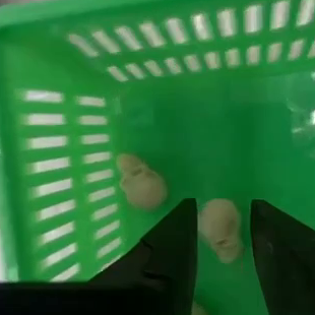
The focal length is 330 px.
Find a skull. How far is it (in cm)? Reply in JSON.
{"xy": [221, 229], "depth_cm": 12.4}
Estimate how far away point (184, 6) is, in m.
0.077
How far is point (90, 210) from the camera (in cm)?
11.4
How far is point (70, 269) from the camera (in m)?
0.104
